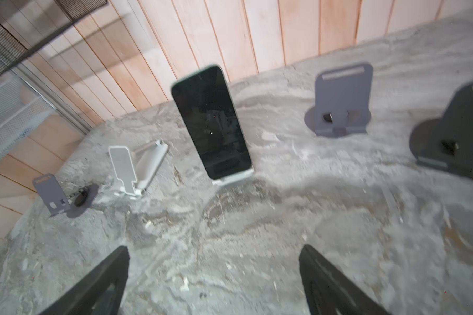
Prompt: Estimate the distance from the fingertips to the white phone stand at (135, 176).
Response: approx 28.3 cm

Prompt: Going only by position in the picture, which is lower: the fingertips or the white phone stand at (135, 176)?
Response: the fingertips

